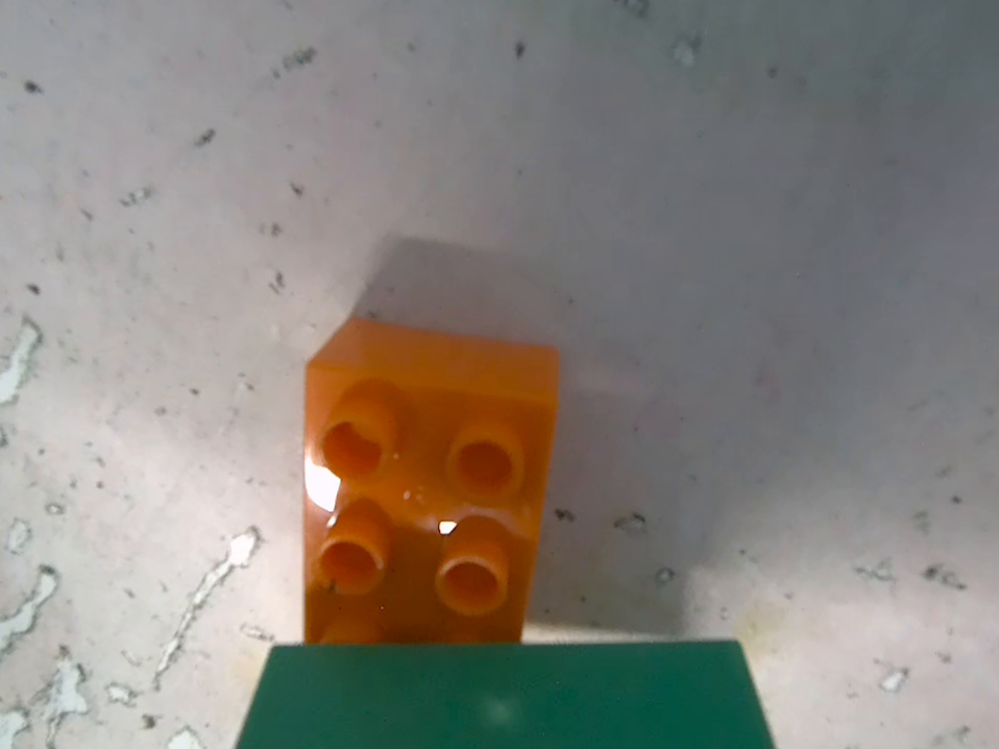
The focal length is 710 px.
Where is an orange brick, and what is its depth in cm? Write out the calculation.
Pixel: (427, 409)
Edge pixels: (306, 479), (545, 487)
Size in the image = sqrt((545 - 306)^2 + (487 - 479)^2) = 239 px
Real size ≈ 3.0 cm
Distance from the camera = focal length * real size / size in the image = 710 * 3.0 / 239 = 8.9 cm
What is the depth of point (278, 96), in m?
0.098
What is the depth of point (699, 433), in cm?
10.9
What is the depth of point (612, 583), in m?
0.120
